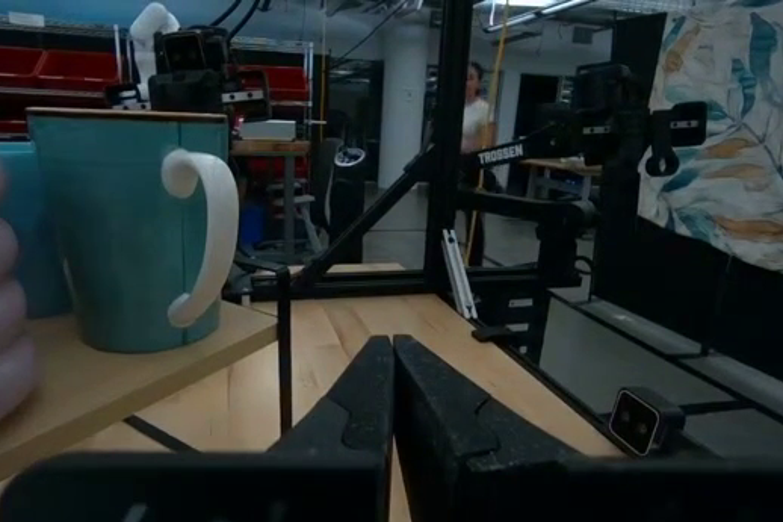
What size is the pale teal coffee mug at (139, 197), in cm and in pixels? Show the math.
Physical size ≈ 11.5 cm
Opposite edges: (126, 111), (162, 348)
Size in the image = √((162 − 126)² + (348 − 111)²) = 240 px
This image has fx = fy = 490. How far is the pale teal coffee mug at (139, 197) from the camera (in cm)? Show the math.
Distance = focal length × physical size / size in the image = 490 × 11.5 / 240 = 23.5 cm
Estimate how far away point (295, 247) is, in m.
3.275
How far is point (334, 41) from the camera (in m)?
4.771
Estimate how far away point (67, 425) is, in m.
0.194
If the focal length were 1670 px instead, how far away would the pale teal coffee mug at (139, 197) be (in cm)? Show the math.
Distance = focal length × physical size / size in the image = 1670 × 11.5 / 240 = 80.0 cm
